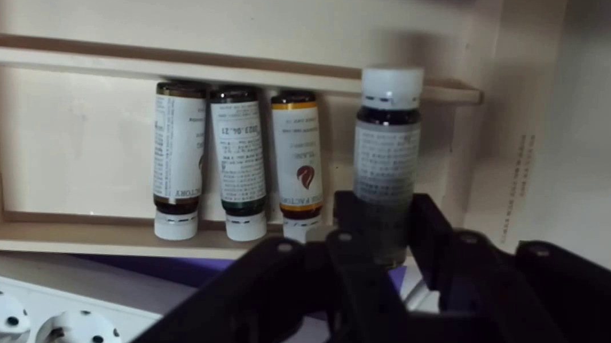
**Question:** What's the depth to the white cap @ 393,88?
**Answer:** The white cap @ 393,88 sits about 15 cm away.

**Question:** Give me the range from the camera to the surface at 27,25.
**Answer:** Looks like 20 cm.

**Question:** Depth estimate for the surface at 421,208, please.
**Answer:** The camera is 15 cm from the surface at 421,208.

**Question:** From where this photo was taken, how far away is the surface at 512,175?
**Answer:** 23 cm.

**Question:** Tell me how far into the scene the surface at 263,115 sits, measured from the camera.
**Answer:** It's roughly 22 cm from the lens.

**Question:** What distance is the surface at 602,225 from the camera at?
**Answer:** Around 28 cm.

